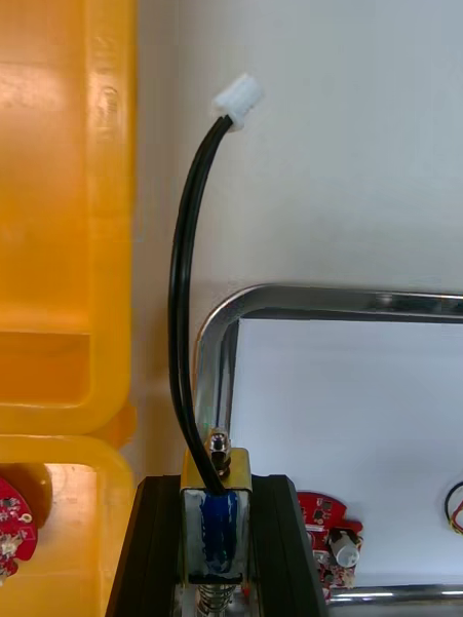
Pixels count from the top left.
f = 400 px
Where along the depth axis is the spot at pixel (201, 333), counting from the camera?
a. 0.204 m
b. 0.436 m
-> a
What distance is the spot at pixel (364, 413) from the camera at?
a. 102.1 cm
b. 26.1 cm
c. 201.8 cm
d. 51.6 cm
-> b
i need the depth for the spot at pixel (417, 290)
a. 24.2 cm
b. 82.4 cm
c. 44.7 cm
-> a
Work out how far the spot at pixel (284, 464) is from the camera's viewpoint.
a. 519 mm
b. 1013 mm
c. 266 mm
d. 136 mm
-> c
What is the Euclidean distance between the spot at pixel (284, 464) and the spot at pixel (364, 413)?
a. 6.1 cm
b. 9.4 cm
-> a
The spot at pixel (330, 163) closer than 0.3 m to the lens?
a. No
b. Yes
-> b
